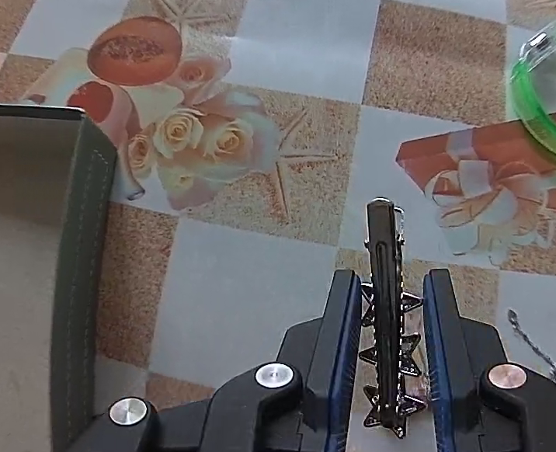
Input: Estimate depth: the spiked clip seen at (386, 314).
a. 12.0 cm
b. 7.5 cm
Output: a
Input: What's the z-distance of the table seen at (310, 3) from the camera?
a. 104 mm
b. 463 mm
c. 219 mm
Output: c
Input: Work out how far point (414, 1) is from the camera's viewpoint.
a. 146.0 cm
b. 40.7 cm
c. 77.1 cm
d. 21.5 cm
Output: d
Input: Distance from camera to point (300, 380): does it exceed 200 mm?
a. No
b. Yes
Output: a
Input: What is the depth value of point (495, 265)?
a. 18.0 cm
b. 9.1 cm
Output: a
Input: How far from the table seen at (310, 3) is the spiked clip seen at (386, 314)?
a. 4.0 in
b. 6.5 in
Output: b
